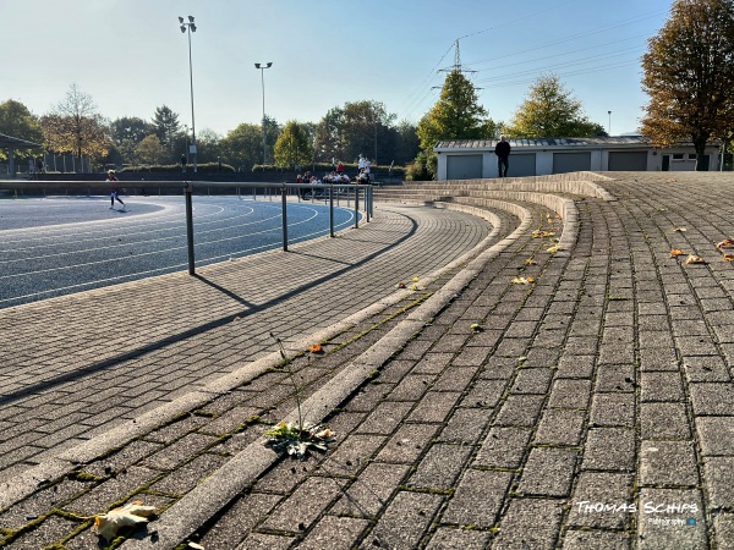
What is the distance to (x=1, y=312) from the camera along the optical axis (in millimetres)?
5984

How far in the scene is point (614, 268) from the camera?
17.6ft

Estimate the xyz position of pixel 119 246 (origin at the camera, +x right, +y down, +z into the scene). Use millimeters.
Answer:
(-4294, -498, 10648)

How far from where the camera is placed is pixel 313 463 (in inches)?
97.3

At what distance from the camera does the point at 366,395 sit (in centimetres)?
317

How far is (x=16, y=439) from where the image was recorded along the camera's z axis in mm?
3184

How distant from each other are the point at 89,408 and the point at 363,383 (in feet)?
5.43

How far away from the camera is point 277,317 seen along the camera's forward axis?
6.05 m

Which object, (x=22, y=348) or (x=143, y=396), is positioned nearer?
(x=143, y=396)

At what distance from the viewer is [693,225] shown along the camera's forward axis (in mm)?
7012

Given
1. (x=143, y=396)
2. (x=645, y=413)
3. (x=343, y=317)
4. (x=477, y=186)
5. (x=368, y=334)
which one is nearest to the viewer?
(x=645, y=413)

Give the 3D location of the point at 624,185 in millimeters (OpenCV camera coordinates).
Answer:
(5148, -1798, 12281)

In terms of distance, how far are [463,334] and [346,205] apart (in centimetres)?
1336

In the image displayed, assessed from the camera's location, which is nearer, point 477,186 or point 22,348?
point 22,348

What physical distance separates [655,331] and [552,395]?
3.69 ft

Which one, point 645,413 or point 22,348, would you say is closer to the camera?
point 645,413

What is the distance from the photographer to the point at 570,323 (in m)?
4.02

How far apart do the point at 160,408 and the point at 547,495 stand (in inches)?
79.7

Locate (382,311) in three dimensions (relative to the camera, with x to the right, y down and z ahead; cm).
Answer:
(13, 31, 535)

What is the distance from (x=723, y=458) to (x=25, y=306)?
6.29 metres

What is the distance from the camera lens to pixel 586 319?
405 cm

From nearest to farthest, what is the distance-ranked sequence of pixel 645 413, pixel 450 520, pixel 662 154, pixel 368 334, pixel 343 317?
pixel 450 520, pixel 645 413, pixel 368 334, pixel 343 317, pixel 662 154

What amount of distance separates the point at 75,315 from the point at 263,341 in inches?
85.3
